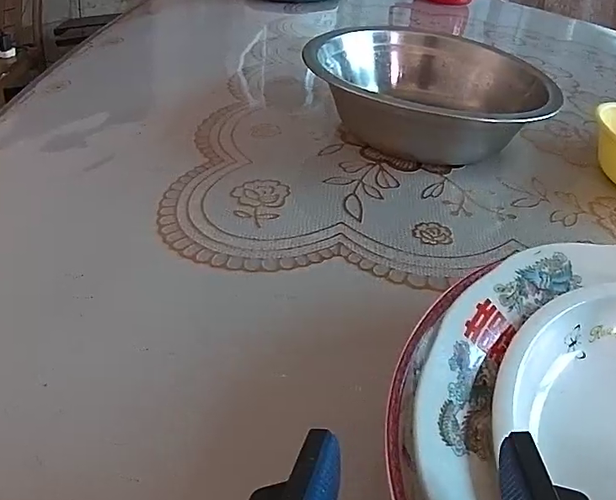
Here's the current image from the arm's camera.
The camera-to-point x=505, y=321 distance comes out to 16.9 centimetres.
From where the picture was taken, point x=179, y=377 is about 19.3 centimetres away.
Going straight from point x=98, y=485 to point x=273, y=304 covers 10.6 centimetres.
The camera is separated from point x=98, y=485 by 15.6 centimetres.
